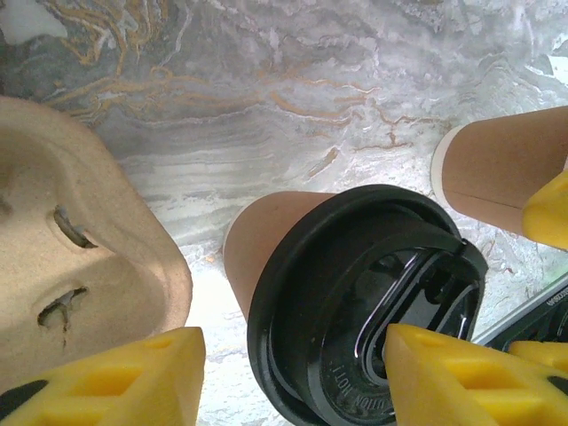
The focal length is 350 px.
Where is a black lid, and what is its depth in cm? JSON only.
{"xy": [377, 256], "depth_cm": 9.5}
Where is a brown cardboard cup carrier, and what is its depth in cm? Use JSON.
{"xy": [95, 279], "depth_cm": 14.8}
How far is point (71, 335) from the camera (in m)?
0.131
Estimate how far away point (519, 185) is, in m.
0.180
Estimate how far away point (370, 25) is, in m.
0.201
